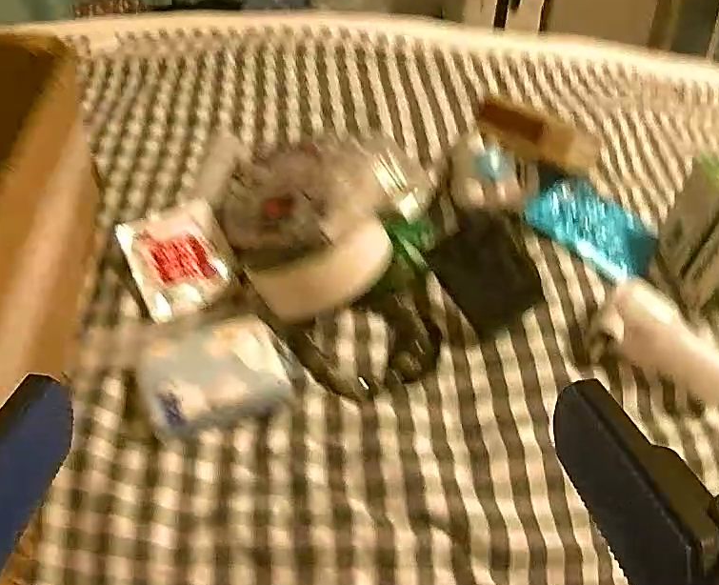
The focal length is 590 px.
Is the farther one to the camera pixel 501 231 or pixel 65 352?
pixel 501 231

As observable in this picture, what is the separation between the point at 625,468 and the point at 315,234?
0.703ft

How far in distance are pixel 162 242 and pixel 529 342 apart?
22.0 centimetres

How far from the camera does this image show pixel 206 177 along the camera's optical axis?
0.39 m

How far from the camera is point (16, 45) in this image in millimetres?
250

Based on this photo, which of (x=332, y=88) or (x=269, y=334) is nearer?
(x=269, y=334)

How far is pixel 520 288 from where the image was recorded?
323mm

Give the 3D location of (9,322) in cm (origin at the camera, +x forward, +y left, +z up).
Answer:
(19.1, 13.0, -1.5)

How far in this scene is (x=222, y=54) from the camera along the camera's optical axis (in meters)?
0.49

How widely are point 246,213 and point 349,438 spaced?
0.467 feet

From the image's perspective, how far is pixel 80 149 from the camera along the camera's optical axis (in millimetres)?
279

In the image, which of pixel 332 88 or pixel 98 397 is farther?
pixel 332 88

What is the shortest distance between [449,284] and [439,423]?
0.08 metres

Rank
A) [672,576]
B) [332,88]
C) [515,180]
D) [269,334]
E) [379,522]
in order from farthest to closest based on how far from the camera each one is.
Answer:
[332,88] → [515,180] → [269,334] → [379,522] → [672,576]

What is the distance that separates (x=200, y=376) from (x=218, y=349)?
0.060 ft

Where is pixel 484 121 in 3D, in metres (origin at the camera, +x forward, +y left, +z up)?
(0.373, -0.085, 0.112)

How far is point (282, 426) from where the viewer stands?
282mm

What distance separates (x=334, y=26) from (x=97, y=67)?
0.764 feet

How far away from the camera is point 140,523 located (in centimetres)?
23.6

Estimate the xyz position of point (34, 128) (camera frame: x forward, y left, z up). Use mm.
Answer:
(209, 135, 65)

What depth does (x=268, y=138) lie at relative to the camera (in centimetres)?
43.0

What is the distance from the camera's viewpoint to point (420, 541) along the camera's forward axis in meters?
0.24

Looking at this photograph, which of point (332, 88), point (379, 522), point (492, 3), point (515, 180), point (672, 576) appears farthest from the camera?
point (492, 3)
